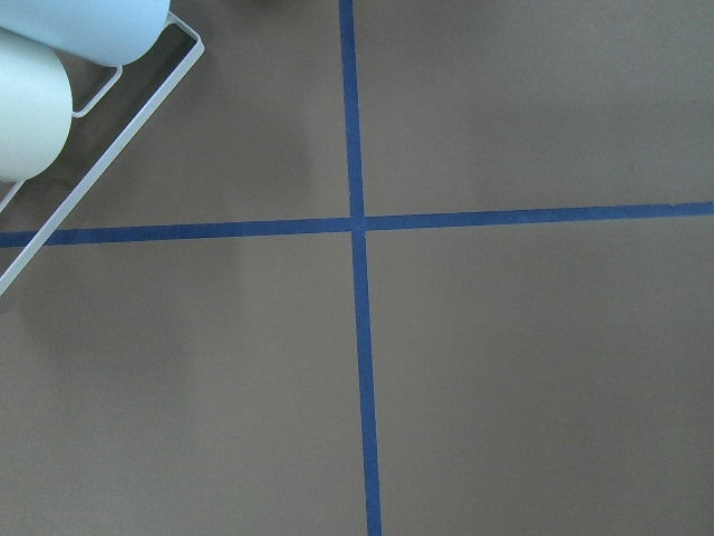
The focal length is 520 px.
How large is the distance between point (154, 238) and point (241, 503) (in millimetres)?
189

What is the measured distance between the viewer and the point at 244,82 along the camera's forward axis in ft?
1.180

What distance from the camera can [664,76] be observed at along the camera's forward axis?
1.272 feet

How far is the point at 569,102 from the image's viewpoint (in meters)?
0.380

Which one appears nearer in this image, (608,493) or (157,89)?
(157,89)

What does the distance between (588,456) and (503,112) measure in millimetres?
257

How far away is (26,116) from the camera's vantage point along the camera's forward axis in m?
0.243

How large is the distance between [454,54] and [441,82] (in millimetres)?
23

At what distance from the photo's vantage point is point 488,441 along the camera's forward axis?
36.9 centimetres

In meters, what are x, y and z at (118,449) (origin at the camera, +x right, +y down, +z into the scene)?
(-0.160, 0.119, 0.347)

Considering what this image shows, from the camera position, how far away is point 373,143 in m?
0.367

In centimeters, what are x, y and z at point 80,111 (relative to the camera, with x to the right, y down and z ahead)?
(-18.2, -10.5, 34.0)

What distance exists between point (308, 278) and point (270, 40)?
0.551ft

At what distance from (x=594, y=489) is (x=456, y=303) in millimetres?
169

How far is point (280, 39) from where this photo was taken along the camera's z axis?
14.26 inches

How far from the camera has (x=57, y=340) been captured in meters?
0.345

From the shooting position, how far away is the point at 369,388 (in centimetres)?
36.2

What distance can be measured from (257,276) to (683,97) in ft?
1.125

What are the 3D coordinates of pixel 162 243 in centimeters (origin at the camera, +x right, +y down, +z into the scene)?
(-13.2, -1.8, 35.2)

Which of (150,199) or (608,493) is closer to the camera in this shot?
(150,199)
